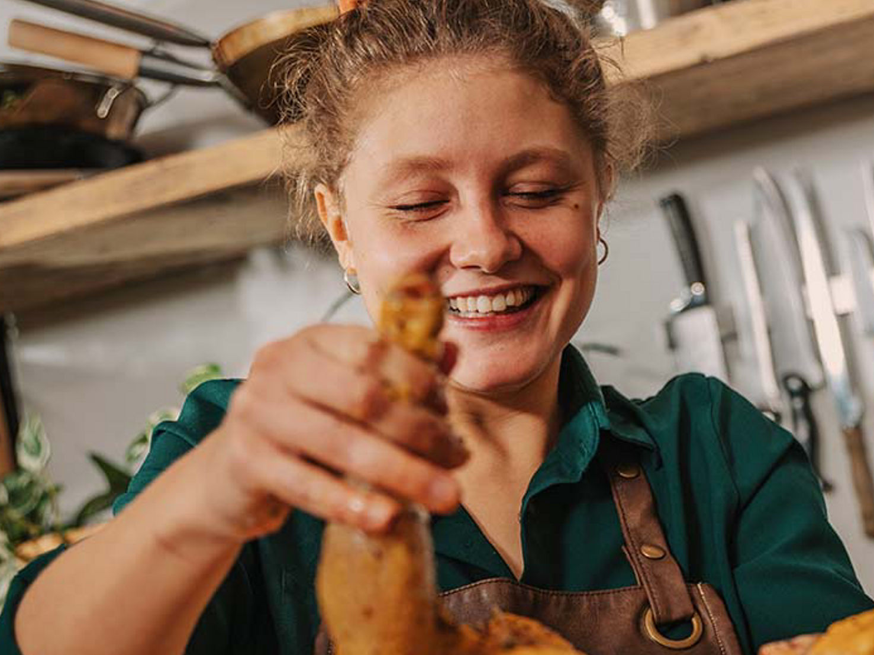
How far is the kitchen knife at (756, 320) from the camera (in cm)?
189.2
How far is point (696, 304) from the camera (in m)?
1.917
